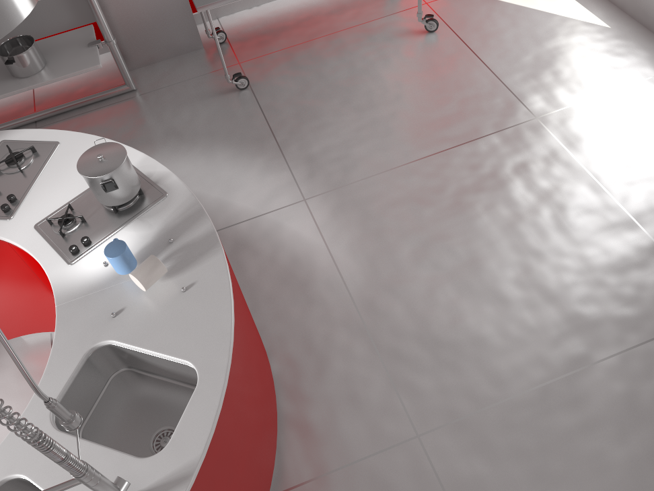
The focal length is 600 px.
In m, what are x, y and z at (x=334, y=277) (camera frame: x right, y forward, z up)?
(0.04, 3.08, -0.16)

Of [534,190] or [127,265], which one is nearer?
[127,265]

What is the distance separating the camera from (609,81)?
3.75 metres

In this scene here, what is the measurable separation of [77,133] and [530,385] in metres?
2.28

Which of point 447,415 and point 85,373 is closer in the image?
point 85,373

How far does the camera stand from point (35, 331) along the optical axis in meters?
2.96

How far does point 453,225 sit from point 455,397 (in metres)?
0.97

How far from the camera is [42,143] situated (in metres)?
2.63

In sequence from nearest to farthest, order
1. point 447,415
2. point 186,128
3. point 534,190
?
point 447,415 → point 534,190 → point 186,128

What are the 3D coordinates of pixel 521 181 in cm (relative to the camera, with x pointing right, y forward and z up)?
(108, 333, 36)

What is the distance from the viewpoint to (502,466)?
2.41 metres

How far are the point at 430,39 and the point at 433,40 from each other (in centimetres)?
3

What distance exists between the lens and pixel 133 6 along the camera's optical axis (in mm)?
4135

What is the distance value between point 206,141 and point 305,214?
97 centimetres

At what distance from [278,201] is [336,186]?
0.35 m

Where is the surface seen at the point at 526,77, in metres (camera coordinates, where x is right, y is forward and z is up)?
(1.29, 3.87, 1.08)

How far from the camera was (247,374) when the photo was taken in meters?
2.06

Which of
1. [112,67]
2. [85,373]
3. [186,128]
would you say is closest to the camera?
[85,373]

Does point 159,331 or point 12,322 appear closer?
point 159,331

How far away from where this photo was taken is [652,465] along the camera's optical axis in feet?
7.68

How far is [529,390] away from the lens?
2.59 metres

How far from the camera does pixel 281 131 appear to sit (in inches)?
151

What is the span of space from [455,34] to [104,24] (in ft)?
7.85
